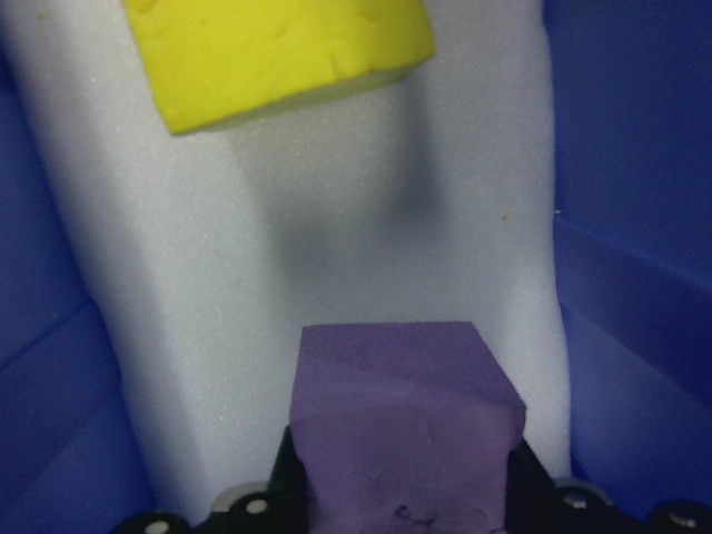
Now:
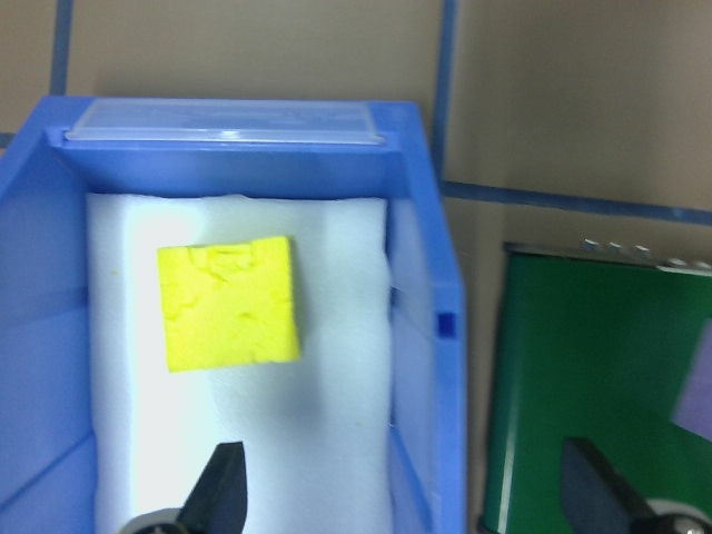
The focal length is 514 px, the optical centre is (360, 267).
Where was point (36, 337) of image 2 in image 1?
out of view
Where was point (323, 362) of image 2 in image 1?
[435, 120]
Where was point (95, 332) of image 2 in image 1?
[39, 131]
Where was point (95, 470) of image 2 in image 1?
[106, 353]
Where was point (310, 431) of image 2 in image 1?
[430, 240]
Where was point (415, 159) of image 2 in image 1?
out of view
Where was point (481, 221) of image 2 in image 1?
out of view
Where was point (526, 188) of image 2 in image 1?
out of view
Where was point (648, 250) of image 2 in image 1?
out of view
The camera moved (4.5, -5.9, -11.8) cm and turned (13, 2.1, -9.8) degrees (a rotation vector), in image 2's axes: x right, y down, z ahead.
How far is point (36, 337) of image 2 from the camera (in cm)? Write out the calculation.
Same point in image 1: out of view, so can't triangulate
Depth by eye ≈ 24.3 cm
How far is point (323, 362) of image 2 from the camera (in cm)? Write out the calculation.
Same point in image 1: (435, 120)
Lens distortion: small
Corrected for the turn = (435, 120) rotated by (-13, -2.1, 9.8) degrees = (427, 253)
Shift in y = 253 − 362 = -109 px
Pixels from centre = 253 − 267 = -14 px
Depth = (focal length × move down − pixels from centre × move ahead) ÷ shift = (514 × (-5.9) − (-14) × (-11.8)) ÷ (-109) = (-3032.6 − 165.2) ÷ (-109) = -3197.8 ÷ (-109) = 29.3 cm
